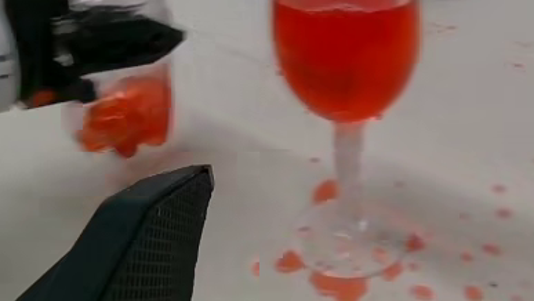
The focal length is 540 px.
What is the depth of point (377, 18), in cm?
21.6
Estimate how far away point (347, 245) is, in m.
0.306
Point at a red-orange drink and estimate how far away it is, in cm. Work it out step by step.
Location: (345, 40)
Edges: (275, 44), (418, 44)
Size in the image = 418 - 275 = 143 px
Real size: about 6.3 cm
Distance = focal length * real size / size in the image = 540 * 6.3 / 143 = 23.8 cm
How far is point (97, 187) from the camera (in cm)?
34.8
